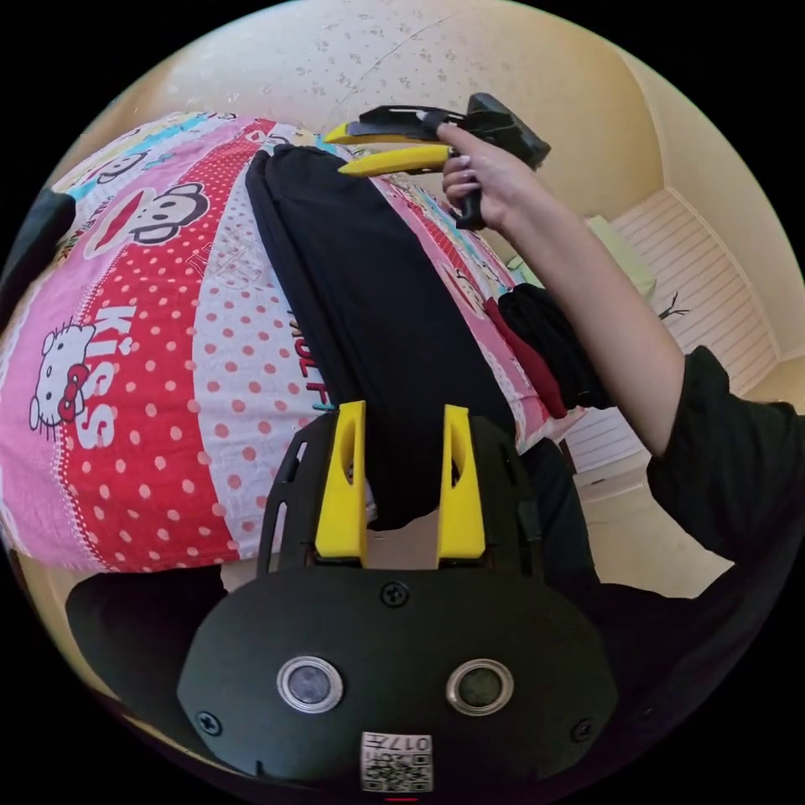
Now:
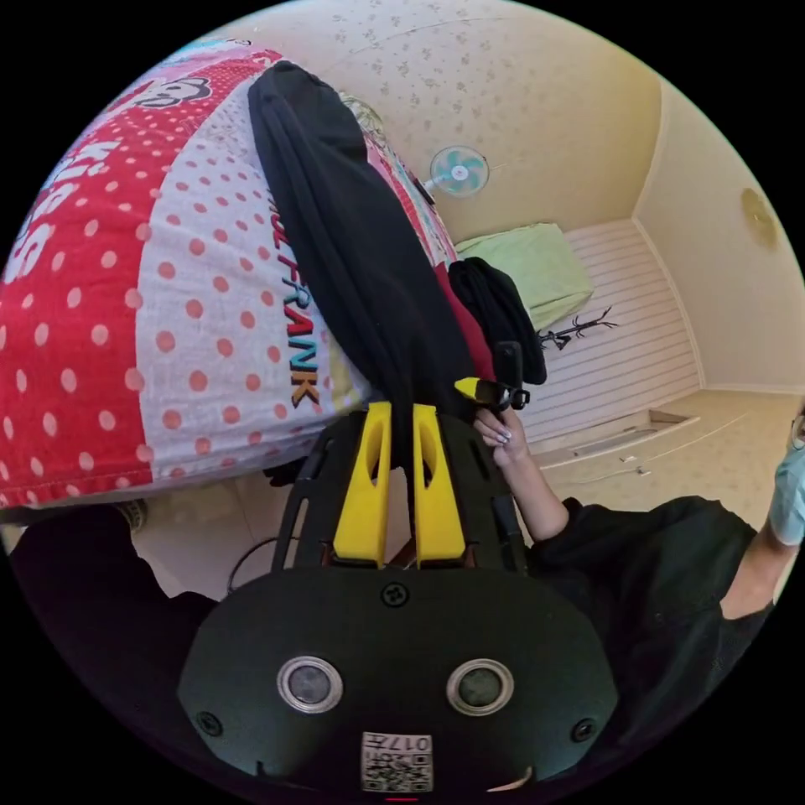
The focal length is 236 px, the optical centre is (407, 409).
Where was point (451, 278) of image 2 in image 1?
[503, 313]
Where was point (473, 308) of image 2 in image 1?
[530, 339]
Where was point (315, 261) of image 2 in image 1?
[339, 379]
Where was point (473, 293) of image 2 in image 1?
[527, 323]
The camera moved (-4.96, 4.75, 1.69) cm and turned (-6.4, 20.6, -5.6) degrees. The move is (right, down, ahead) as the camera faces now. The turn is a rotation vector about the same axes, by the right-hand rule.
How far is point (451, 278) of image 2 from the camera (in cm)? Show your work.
Same point in image 1: (503, 313)
Lens distortion: too large to triangulate
Estimated depth ≈ 56.4 cm
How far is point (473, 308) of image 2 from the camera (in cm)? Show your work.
Same point in image 1: (530, 339)
Lens distortion: too large to triangulate
Estimated depth ≈ 57.2 cm
